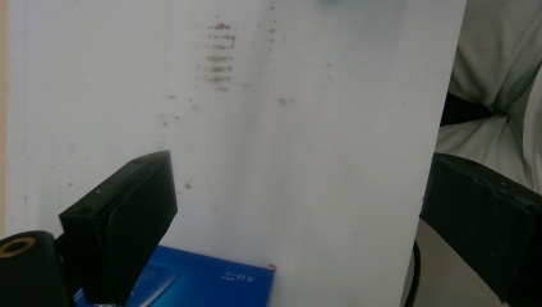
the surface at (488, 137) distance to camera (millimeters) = 417
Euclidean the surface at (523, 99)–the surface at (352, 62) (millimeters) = 306
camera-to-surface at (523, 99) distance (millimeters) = 400
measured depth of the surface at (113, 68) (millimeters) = 319
